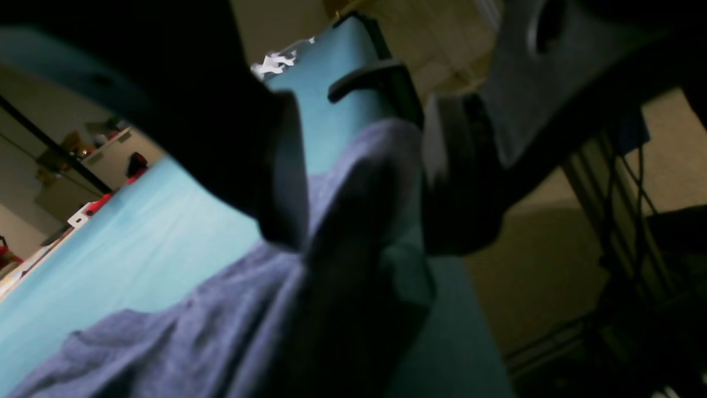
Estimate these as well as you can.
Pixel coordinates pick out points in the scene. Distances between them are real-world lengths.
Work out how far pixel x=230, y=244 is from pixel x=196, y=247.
4.3 cm
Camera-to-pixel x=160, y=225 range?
35.5 cm
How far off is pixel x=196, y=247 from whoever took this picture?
24.4 cm
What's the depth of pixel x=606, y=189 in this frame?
56.4 cm
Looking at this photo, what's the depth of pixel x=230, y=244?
21.3 cm
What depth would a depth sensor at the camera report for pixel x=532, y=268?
97.9 cm
